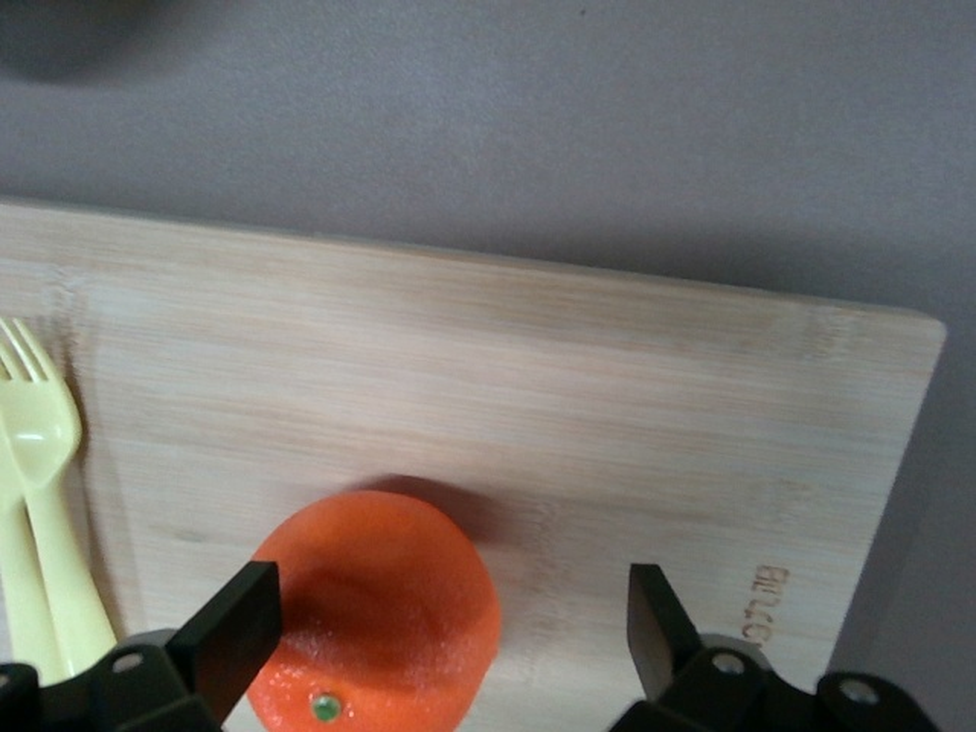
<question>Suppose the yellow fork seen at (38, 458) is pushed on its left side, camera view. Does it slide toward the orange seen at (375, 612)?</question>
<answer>yes</answer>
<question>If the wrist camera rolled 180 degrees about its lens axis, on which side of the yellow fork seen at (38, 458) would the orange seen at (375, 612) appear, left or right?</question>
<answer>left</answer>
